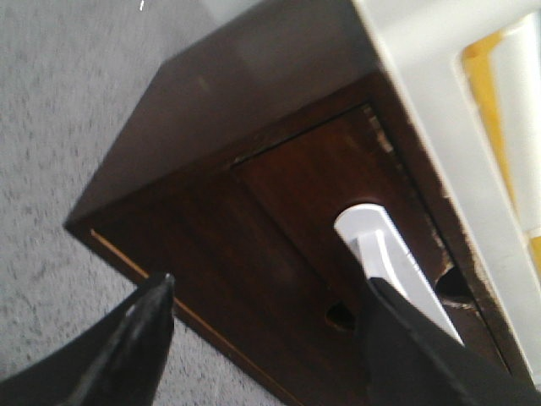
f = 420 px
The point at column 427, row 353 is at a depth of 8 cm.
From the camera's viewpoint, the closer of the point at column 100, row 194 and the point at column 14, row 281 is the point at column 14, row 281.
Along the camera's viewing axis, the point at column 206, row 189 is 23 cm out.
